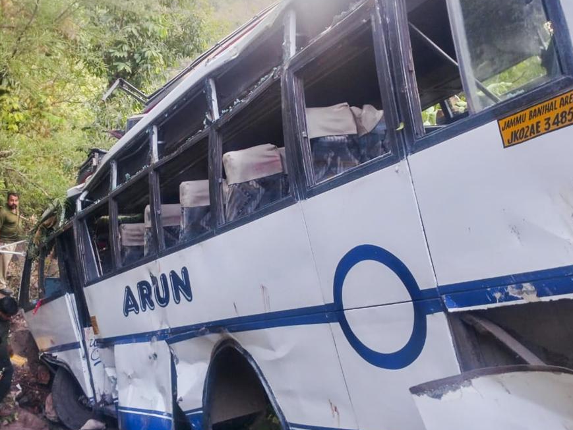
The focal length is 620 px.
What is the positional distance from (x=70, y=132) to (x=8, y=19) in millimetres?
3843

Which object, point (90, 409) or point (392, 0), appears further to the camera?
point (90, 409)

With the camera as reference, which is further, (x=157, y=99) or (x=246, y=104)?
(x=157, y=99)

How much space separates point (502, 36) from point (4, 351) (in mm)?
5360

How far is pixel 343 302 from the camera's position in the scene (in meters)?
2.74

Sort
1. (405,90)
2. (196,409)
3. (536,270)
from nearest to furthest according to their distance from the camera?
(536,270) → (405,90) → (196,409)

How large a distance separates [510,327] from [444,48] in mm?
1790

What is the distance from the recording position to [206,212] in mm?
3906

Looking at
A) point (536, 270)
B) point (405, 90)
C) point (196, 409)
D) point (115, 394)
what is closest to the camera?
point (536, 270)

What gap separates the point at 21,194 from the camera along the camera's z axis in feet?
28.5

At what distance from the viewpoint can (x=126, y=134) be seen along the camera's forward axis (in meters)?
4.76

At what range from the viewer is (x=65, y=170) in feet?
31.1

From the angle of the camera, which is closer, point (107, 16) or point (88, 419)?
point (88, 419)

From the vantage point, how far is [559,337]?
2.19 metres

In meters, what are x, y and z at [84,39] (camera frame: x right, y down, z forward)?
(-2.96, -2.57, 8.90)

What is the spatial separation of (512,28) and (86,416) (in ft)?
17.6

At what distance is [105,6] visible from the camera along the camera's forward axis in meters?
7.84

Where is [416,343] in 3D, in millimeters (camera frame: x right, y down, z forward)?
(499, 494, 2424)

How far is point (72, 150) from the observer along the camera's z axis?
9.57m

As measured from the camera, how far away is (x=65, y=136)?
32.7ft

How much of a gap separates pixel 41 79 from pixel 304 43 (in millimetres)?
6859

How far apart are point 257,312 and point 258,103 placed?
1118 millimetres

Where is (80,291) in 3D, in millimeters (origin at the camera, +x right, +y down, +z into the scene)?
(-1972, 734, 5809)
